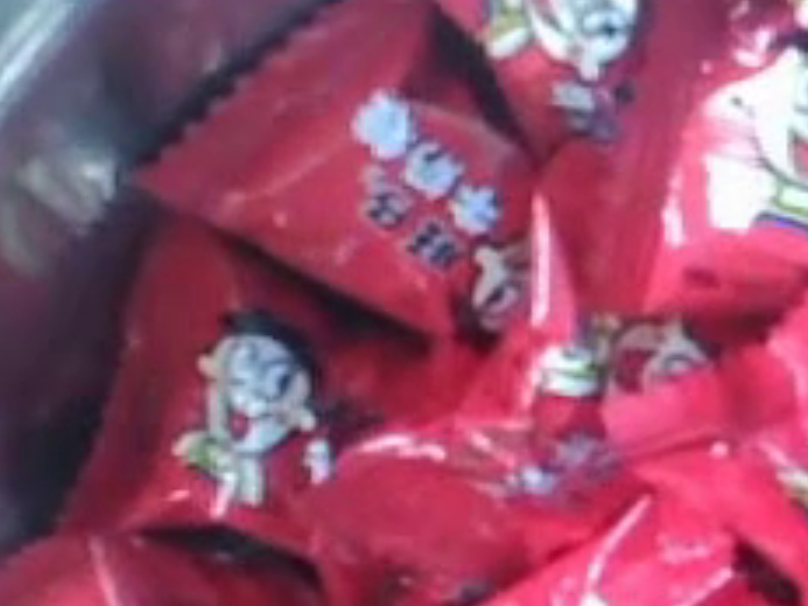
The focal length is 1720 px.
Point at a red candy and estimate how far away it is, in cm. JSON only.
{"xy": [351, 155], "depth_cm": 14.0}
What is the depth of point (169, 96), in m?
0.138
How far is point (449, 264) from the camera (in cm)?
14.3
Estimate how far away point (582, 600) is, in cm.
14.8
